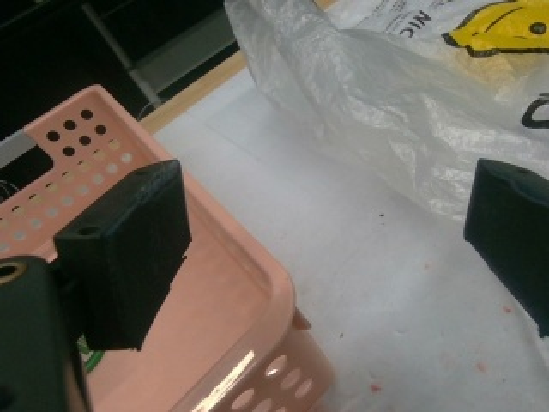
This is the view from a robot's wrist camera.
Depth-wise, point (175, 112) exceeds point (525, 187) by three hundred seventy-four millimetres.
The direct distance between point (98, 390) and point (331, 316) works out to one hundred thirty-seven millimetres.
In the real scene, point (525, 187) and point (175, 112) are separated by four hundred twenty-seven millimetres, point to point.
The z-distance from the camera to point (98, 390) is two hundred fourteen millimetres.
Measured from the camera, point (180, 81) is one thousand six hundred seventy-five millimetres away.
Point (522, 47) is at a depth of two hundred forty-seven millimetres.
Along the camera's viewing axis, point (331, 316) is one hundred eighty-eight millimetres out.
